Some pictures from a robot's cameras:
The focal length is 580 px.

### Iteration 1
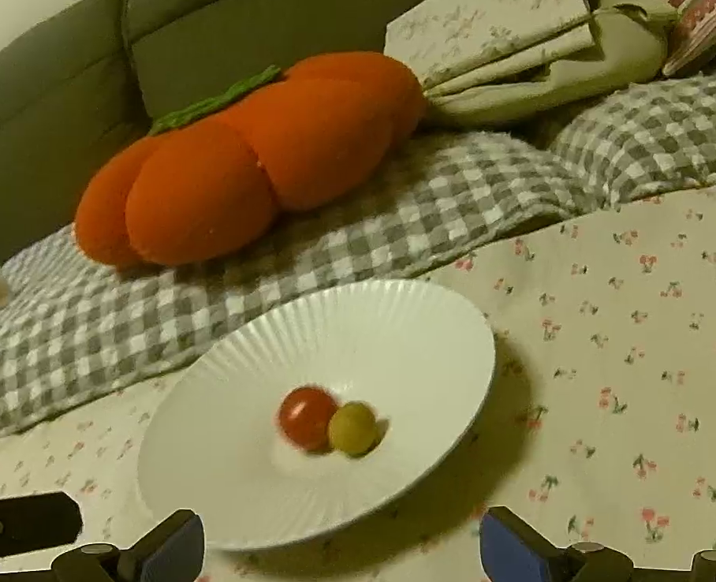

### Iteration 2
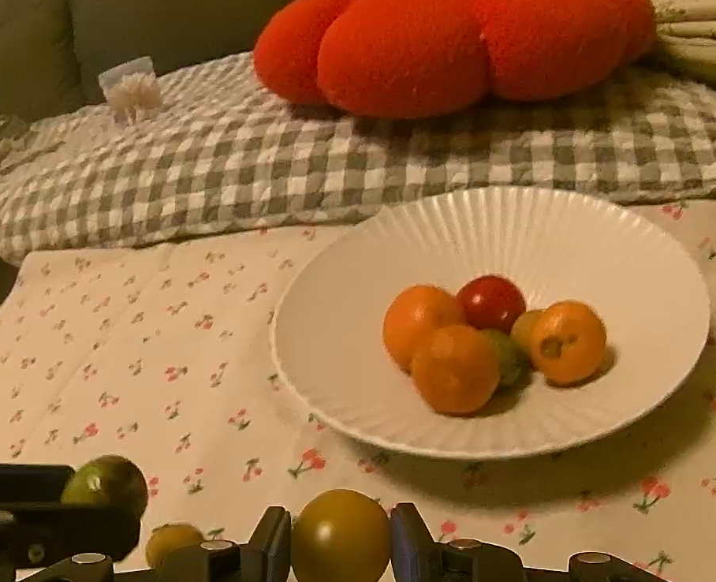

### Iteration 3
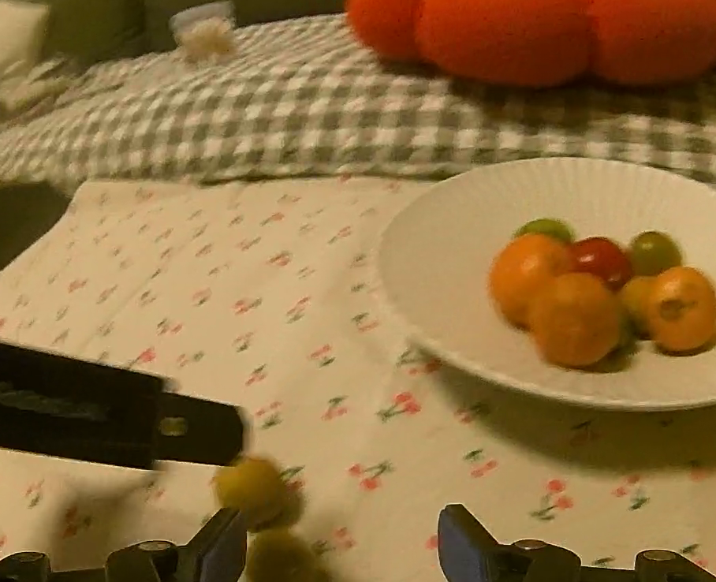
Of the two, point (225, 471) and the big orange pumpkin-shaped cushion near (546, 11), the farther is the big orange pumpkin-shaped cushion near (546, 11).
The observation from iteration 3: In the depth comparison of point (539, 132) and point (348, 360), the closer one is point (348, 360).
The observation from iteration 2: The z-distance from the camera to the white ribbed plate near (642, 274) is 28 cm.
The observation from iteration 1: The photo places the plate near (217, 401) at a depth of 36 cm.
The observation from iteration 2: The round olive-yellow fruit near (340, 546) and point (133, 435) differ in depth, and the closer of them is the round olive-yellow fruit near (340, 546).
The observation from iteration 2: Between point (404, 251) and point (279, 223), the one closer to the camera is point (404, 251).
